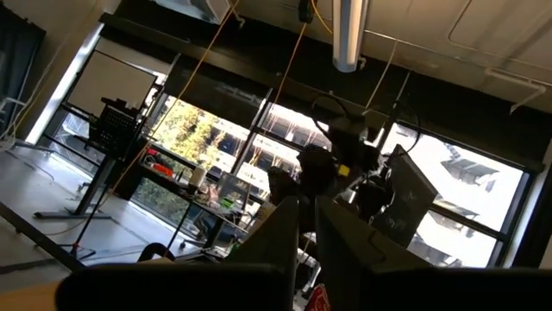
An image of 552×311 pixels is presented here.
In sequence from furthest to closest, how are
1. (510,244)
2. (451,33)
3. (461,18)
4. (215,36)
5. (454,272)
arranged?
(215,36) > (510,244) > (451,33) > (461,18) > (454,272)

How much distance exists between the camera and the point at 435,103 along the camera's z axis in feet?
9.794

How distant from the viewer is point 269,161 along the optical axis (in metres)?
3.431

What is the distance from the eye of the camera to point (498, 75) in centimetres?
252.4

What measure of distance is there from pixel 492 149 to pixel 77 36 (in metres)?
5.221

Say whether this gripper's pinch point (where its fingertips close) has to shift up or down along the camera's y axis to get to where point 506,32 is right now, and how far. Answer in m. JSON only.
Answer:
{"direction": "up", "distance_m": 0.999}

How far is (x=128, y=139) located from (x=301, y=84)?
194.7 centimetres

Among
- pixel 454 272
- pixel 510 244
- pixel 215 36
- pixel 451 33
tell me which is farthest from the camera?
pixel 215 36

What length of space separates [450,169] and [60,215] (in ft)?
13.286

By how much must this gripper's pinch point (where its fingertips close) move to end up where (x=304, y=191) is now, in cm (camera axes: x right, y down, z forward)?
(3.2, 3.6, 35.6)

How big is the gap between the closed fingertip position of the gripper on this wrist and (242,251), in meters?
0.050

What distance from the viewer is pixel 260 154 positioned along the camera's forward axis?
3.459 meters

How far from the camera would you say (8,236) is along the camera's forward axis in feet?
6.569

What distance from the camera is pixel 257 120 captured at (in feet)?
11.411

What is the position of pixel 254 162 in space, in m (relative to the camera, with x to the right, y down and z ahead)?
(-0.293, 0.054, 3.457)

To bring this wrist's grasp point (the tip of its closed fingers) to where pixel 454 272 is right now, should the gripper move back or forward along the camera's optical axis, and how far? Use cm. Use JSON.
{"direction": "back", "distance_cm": 7.5}

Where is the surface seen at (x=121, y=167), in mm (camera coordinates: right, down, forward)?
(-1574, 87, 2773)

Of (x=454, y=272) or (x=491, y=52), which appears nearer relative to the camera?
(x=454, y=272)

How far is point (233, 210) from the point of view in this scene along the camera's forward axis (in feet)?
8.877

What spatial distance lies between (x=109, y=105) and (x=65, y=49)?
1.993 metres

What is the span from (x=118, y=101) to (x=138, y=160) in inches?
21.97

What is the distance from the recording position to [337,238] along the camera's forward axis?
7.4 cm

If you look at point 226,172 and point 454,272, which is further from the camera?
point 226,172

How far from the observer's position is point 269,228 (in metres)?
0.076

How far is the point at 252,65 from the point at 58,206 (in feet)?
8.588

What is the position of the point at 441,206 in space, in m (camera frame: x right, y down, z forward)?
(1.795, 0.534, 3.060)
